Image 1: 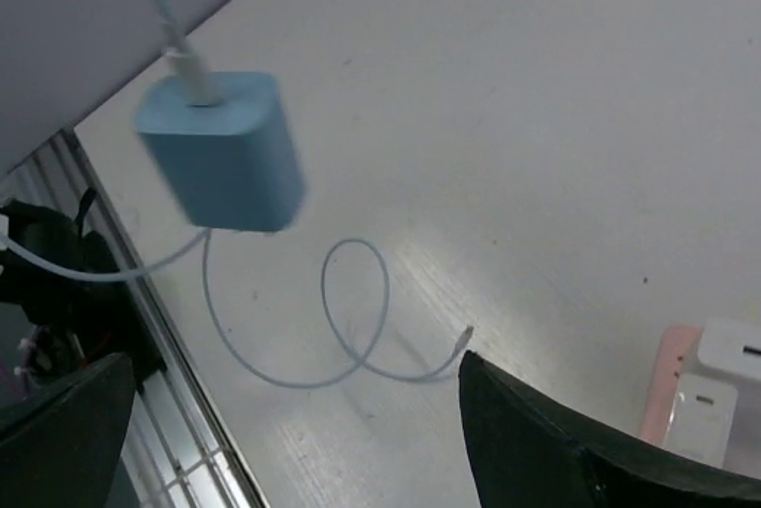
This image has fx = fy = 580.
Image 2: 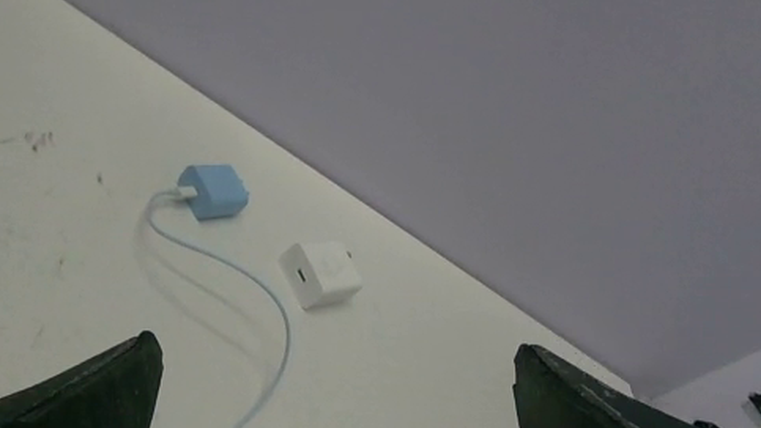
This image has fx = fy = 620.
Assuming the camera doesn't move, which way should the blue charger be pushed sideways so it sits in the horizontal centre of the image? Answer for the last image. Right
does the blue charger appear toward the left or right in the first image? Left
